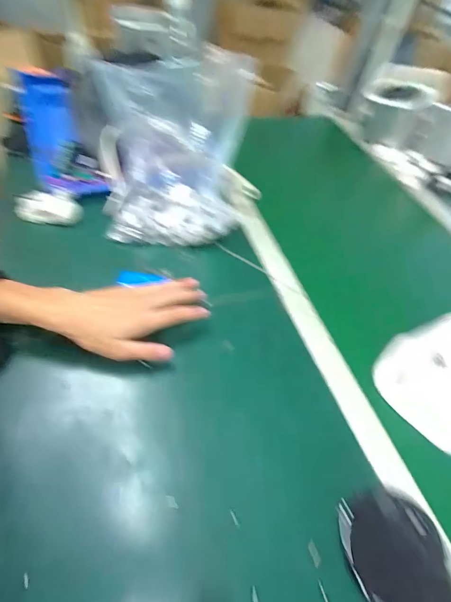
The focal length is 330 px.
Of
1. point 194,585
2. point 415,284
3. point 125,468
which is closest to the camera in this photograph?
point 194,585

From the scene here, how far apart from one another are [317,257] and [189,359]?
65.5 centimetres

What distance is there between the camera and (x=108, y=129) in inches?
20.92

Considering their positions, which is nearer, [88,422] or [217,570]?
[217,570]

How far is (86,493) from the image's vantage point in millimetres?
329

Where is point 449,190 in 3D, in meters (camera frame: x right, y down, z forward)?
(0.521, -0.258, 0.762)

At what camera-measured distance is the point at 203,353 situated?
42.8 centimetres

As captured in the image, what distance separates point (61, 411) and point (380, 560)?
35.9cm

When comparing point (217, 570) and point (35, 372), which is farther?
point (35, 372)

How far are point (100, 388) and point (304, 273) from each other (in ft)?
2.456

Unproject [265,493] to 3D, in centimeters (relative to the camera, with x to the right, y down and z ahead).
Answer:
(4.2, 20.4, 34.7)

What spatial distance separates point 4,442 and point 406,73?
3.502 ft

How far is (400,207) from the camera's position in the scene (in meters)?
0.787

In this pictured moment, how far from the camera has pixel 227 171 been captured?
1.976 feet

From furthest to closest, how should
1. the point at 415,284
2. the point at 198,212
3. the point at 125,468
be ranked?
the point at 415,284, the point at 198,212, the point at 125,468

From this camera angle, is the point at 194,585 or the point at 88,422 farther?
the point at 88,422

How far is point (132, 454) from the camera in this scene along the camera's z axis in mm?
354

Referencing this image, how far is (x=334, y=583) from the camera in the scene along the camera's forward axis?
30.7 centimetres

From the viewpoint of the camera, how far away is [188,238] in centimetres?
53.4

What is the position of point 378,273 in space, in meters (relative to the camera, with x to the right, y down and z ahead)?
(0.434, -0.077, 0.926)

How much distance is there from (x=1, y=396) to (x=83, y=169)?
1.337 feet

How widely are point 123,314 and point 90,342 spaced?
48 mm

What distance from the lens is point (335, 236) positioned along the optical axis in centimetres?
89.9
